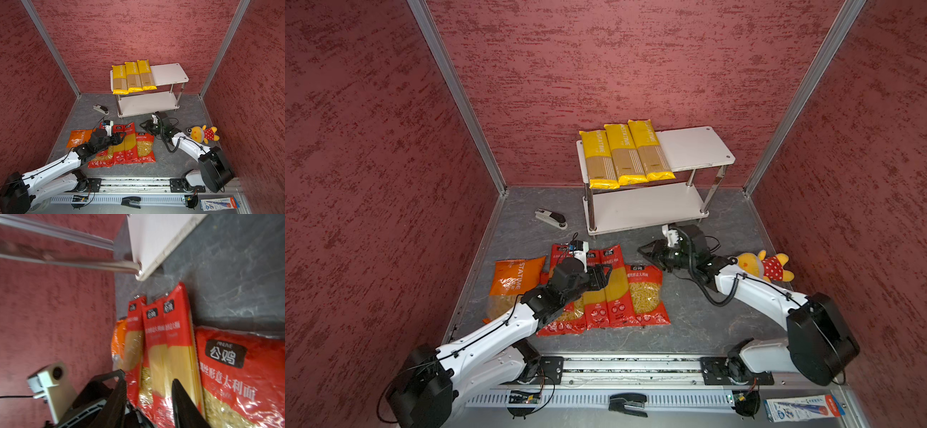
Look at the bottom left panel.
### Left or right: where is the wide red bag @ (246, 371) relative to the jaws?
right

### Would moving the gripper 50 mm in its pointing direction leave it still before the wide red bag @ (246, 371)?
no

